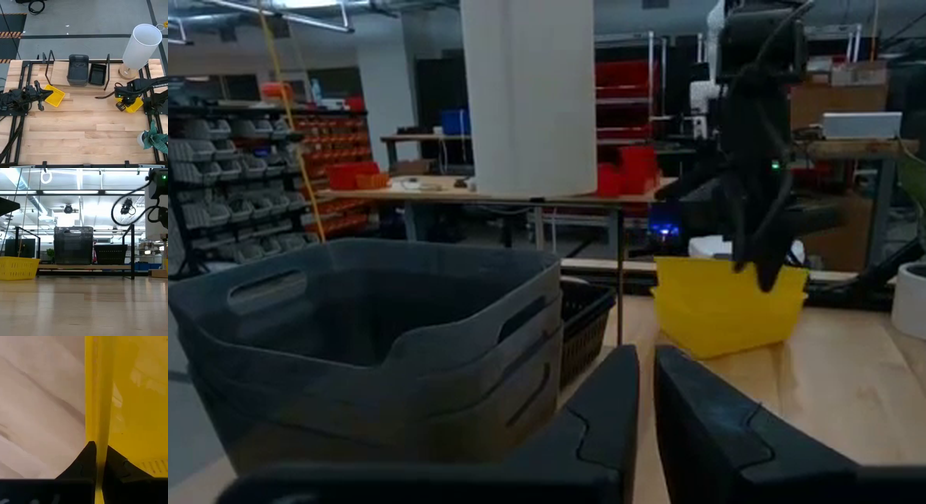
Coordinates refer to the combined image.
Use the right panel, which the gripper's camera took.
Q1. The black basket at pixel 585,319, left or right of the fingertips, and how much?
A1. Left: 30 mm.

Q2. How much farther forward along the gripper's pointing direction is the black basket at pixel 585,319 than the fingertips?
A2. Approx. 307 mm.

